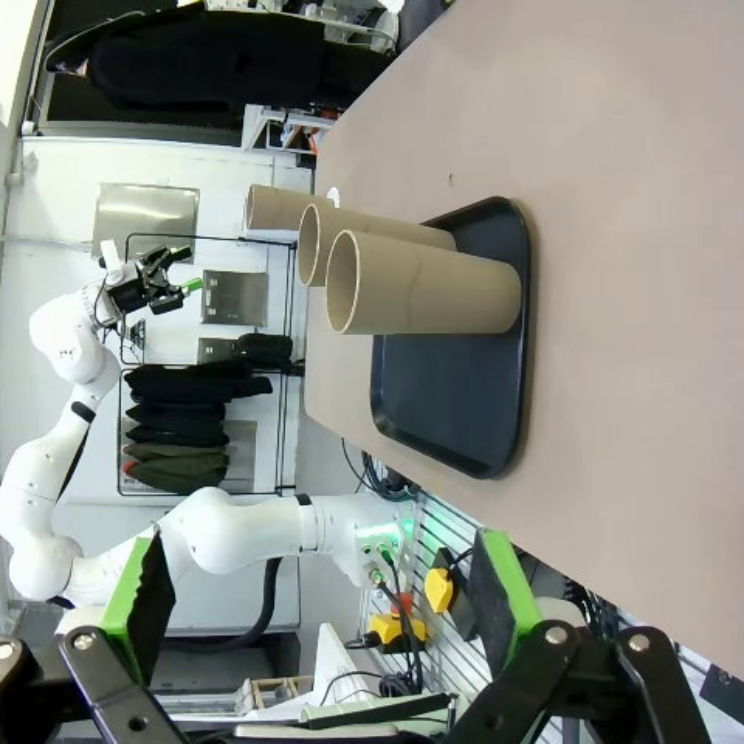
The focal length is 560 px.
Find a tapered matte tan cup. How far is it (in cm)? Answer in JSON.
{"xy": [389, 285], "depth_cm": 42.0}
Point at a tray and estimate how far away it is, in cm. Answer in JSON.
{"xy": [445, 391], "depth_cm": 60.2}
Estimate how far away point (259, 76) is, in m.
2.11
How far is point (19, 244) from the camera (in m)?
3.73
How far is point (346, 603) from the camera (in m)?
3.40
